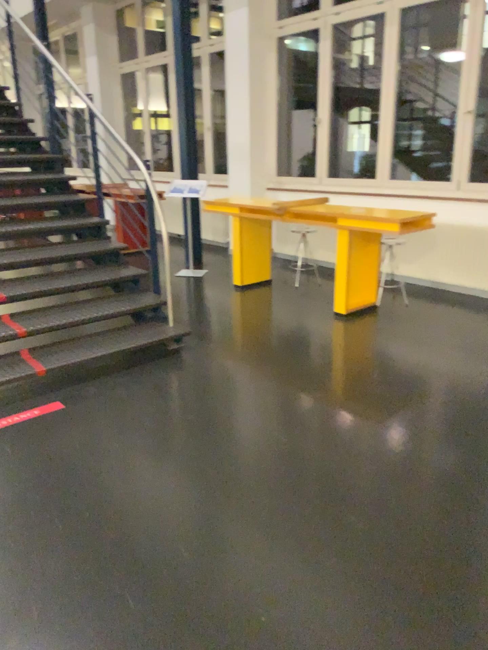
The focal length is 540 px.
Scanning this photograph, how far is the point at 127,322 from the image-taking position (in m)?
4.02

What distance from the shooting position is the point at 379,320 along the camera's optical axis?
4449 mm

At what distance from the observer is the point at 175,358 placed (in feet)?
12.4

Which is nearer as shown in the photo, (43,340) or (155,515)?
(155,515)

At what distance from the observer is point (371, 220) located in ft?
14.0

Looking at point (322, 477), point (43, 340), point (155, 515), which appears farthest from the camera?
point (43, 340)

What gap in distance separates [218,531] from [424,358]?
214 centimetres

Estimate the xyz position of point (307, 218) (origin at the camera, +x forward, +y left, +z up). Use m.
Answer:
(4.67, -0.56, 0.87)

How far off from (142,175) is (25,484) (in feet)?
7.64

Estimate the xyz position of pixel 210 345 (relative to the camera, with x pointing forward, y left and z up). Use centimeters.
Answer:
(397, 24, -20)

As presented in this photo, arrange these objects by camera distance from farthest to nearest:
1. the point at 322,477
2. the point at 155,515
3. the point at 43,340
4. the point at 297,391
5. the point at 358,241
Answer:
the point at 358,241 → the point at 43,340 → the point at 297,391 → the point at 322,477 → the point at 155,515

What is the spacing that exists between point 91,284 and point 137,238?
0.60 meters

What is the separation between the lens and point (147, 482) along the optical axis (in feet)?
7.82

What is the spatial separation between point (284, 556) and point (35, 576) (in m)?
0.88

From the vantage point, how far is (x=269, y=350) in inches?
151

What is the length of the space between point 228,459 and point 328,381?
1.05m

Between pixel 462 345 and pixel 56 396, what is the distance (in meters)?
2.78

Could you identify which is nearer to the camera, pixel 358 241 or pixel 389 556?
pixel 389 556

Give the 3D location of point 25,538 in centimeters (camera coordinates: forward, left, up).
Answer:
(206, 83, -85)

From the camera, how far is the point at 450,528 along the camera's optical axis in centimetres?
206

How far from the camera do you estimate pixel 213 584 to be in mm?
1819

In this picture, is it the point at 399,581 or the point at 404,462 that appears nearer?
the point at 399,581

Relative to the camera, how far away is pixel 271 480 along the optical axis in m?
2.38
